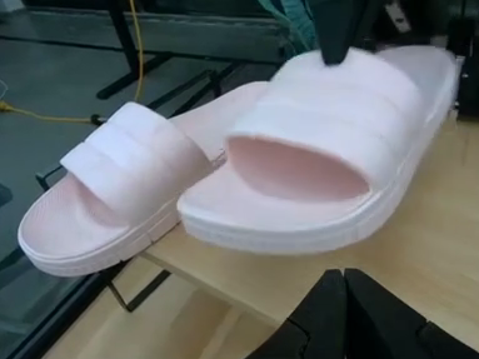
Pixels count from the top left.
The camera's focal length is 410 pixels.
**Question:** Let me know the depth of the pale pink foam slide at column 329, row 140. Measure in metres.
**Answer:** about 0.20 meters

**Question:** open gripper how much for the pale pink foam slide at column 329, row 140, in metres?
**Answer:** about 0.10 meters

